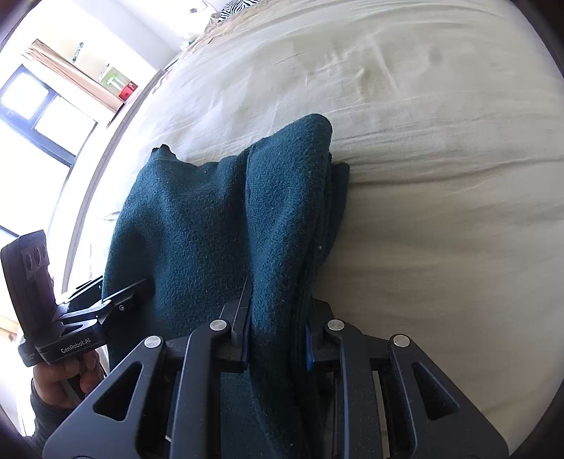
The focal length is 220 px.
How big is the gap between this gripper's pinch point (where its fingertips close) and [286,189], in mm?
60

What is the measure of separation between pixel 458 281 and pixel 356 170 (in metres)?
0.11

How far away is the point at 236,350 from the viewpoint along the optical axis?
69 mm

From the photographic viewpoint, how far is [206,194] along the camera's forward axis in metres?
0.18

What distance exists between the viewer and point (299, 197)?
0.12 metres

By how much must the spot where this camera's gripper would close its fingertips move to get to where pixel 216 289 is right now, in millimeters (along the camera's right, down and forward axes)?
(-43, 8, 18)

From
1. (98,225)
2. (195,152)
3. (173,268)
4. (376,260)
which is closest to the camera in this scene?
(376,260)

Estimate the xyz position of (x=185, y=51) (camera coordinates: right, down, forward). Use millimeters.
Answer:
(-510, -1001, 859)

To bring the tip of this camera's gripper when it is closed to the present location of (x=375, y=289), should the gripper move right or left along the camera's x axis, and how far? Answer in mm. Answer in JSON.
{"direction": "right", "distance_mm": 59}

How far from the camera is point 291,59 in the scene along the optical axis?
0.871ft

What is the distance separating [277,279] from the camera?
0.10 m

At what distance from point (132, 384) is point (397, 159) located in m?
0.20

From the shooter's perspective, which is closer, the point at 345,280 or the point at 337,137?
the point at 345,280

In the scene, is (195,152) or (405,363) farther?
(195,152)

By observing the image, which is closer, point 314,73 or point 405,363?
point 405,363

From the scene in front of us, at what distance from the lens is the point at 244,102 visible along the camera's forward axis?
272 millimetres

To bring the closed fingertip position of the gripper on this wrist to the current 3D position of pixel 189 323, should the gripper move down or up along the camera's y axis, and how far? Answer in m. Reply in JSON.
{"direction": "down", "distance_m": 0.037}

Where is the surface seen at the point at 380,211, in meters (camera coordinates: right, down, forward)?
(0.070, -0.010, 0.132)

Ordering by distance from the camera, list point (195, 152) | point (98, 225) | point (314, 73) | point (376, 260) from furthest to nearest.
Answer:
point (98, 225), point (195, 152), point (314, 73), point (376, 260)

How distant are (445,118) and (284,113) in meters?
0.17

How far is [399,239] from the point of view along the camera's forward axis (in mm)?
120

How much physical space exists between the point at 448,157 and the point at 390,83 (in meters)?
0.11

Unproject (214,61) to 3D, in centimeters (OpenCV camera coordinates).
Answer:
(-16.1, -43.4, 43.7)

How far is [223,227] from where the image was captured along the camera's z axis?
0.537 ft

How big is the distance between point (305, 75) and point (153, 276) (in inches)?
11.62

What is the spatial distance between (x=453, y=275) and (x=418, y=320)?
0.03 meters

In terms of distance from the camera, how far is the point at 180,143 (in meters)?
0.31
